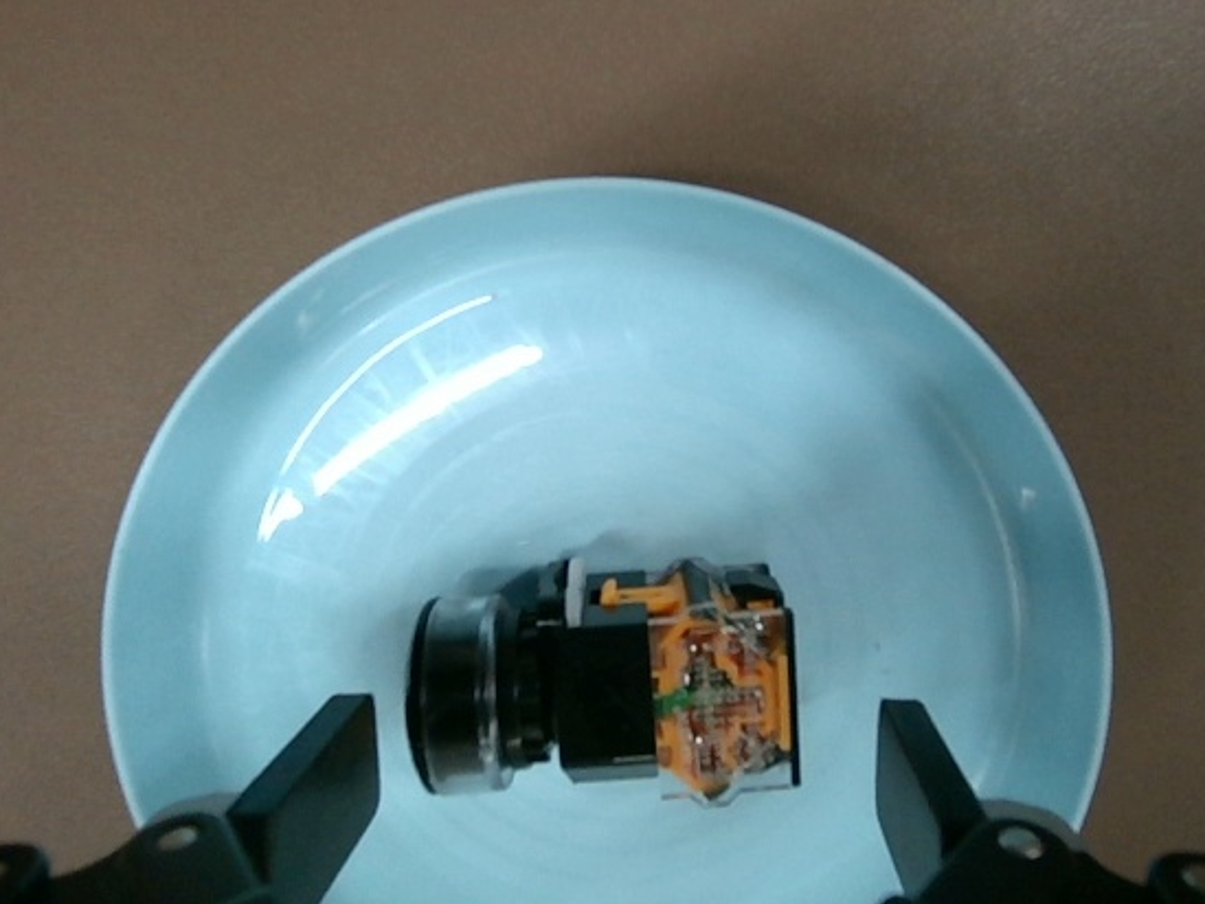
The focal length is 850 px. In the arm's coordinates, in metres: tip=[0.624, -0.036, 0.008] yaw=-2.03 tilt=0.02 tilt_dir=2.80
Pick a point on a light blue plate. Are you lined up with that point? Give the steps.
Light blue plate: at (626, 371)
Where the gripper would land: (627, 745)
Offset right in the picture ~ 0.003 m
Offset up in the picture ~ 0.072 m
Picture right, in the arm's axes = (cos(yaw), sin(yaw)) = (cos(-2.03), sin(-2.03)) = (-0.443, -0.896)
Picture up, in the arm's axes = (-sin(yaw), cos(yaw)) = (0.896, -0.443)
Move = offset right * picture right + offset up * picture up = 0.003 * (-0.443, -0.896) + 0.072 * (0.896, -0.443) = (0.063, -0.035) m
New position = tip + move = (0.624, -0.036) + (0.063, -0.035) = (0.687, -0.071) m
Length of the move = sqrt(0.063**2 + (-0.035)**2) = 0.072 m
Lined up (within 0.02 m)? 0.072 >= 0.02, so no
